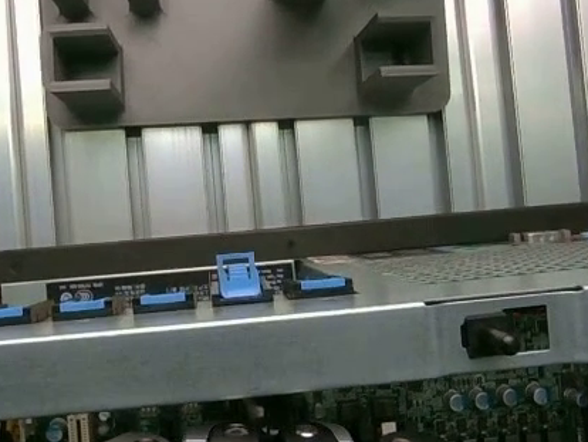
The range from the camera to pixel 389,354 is 4.9 in.
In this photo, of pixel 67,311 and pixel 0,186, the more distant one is pixel 0,186.
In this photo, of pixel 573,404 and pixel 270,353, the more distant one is pixel 573,404.
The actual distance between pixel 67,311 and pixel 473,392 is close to 8.4 in.
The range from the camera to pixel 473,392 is 11.1 in.
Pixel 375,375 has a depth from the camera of 4.9 in.
